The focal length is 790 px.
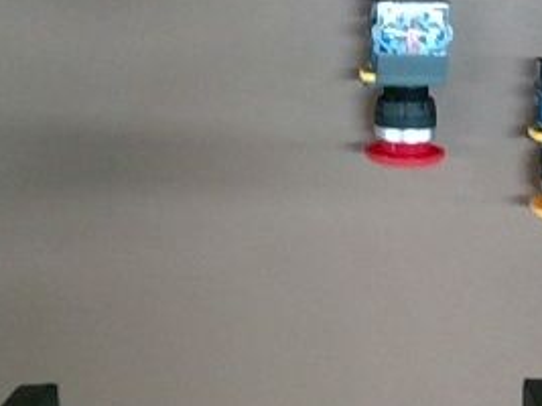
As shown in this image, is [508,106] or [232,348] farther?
[232,348]

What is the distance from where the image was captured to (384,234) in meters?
0.399

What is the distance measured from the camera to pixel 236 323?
419mm

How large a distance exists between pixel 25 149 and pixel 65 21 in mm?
66

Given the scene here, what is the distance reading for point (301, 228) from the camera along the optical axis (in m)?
0.399

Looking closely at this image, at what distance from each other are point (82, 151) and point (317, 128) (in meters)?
0.114

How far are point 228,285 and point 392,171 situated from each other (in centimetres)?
10.2

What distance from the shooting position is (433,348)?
1.384ft

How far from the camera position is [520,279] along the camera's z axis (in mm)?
406

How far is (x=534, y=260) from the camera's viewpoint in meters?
0.402

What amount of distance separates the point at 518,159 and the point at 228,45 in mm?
153

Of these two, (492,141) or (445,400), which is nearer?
(492,141)

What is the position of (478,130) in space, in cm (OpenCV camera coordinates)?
(10.2, -3.5, 37.7)

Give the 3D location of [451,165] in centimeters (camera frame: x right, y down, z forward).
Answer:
(9.0, -1.9, 38.4)

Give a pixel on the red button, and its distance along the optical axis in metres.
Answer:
(407, 96), 0.349 metres

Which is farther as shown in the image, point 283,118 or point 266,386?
point 266,386

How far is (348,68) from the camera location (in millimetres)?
368

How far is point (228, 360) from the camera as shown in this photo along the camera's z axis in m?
0.427
